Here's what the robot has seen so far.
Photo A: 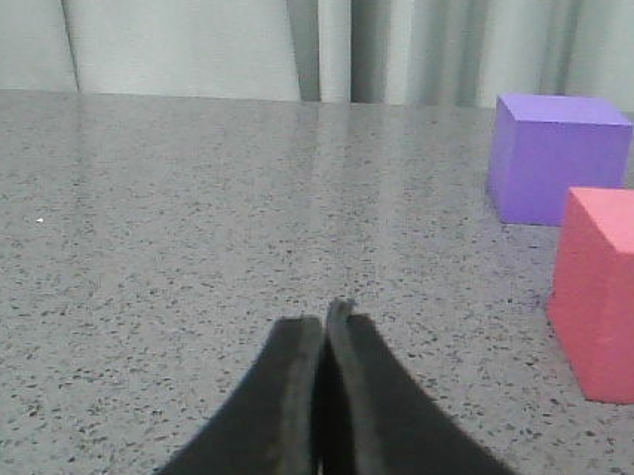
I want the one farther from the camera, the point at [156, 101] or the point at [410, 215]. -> the point at [156, 101]
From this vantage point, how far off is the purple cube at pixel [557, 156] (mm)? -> 383 mm
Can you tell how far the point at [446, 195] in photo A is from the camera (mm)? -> 439 mm
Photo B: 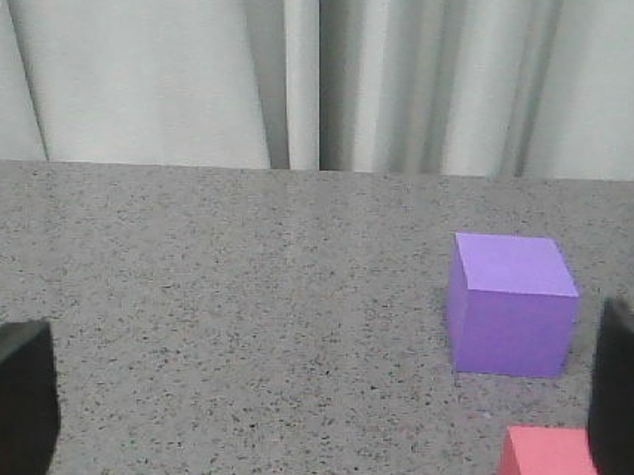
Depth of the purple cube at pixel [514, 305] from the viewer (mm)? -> 403 mm
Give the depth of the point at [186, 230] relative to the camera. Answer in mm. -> 553 mm
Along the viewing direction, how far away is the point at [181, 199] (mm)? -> 592 mm
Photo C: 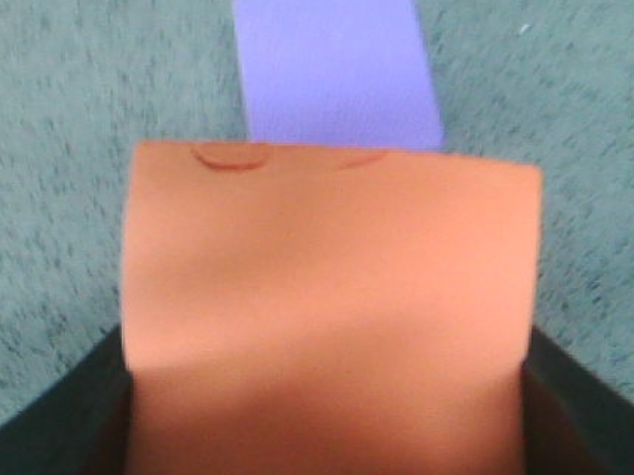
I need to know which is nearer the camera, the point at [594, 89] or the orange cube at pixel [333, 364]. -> the orange cube at pixel [333, 364]
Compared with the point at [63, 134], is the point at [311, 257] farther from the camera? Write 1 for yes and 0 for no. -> 0
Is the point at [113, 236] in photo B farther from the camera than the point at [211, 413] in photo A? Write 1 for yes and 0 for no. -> 1
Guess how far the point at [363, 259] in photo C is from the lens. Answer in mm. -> 99 mm
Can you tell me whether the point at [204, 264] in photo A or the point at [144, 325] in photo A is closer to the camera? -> the point at [144, 325] in photo A
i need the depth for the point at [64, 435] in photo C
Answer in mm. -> 82 mm
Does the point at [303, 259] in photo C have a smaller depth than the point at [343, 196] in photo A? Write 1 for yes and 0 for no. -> 1
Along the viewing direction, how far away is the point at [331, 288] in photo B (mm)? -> 497 mm
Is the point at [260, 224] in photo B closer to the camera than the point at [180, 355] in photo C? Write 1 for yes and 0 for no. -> 0
